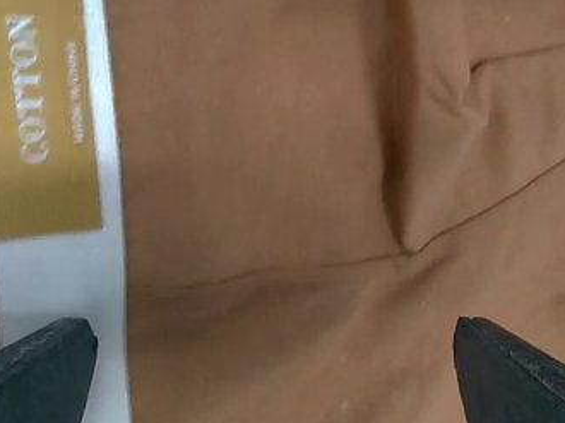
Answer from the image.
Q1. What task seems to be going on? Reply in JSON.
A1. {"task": "handling or folding a piece of cloth"}

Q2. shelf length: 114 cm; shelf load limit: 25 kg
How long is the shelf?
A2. 114 cm

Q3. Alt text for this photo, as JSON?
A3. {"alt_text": "Close-up of creased brown fabric beside a white edge and a gold label, with two dark gripper fingertips at the bottom"}

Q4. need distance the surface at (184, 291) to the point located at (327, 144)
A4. About 48 millimetres.

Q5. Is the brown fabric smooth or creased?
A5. creased, with a raised fold

